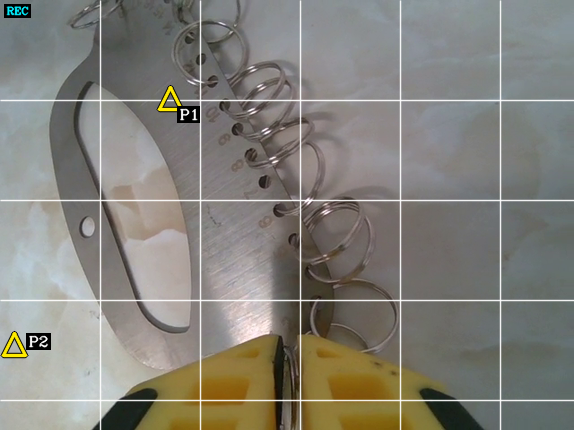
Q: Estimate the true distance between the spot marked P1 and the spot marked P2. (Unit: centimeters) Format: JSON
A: {"result_cm": 11.4}
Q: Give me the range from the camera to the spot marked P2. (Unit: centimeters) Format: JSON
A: {"result_cm": 13.7}
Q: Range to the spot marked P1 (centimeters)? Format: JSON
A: {"result_cm": 12.8}
